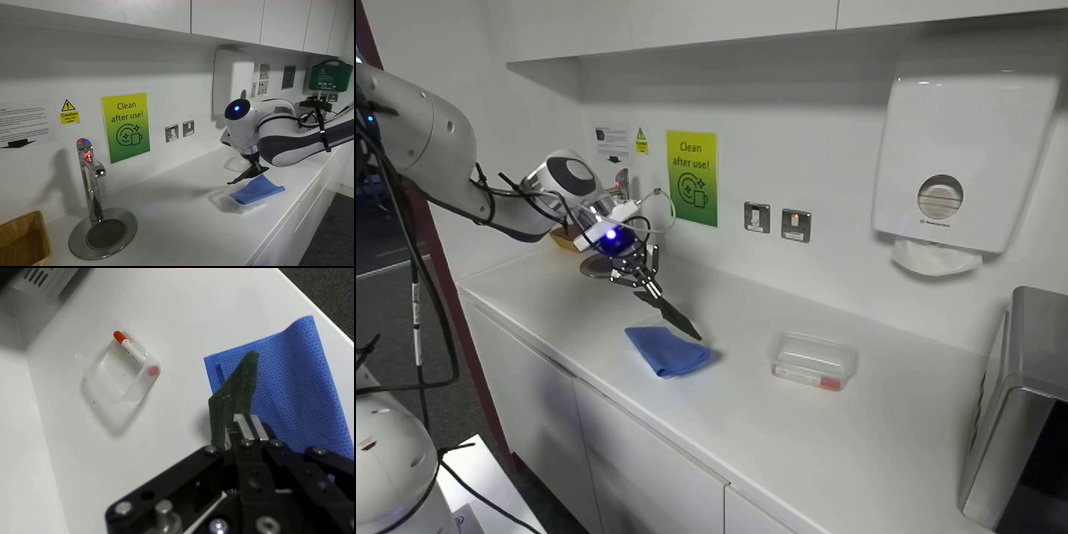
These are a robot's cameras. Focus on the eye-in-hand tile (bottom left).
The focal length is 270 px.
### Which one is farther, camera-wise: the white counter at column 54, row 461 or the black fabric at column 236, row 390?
The white counter.

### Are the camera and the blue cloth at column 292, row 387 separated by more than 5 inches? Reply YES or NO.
YES.

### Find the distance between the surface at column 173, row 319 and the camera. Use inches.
18.2 inches.

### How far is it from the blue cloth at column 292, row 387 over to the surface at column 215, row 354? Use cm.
9.8 centimetres.

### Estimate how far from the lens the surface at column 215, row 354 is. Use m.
0.314 metres.

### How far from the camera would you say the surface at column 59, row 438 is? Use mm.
584 millimetres.

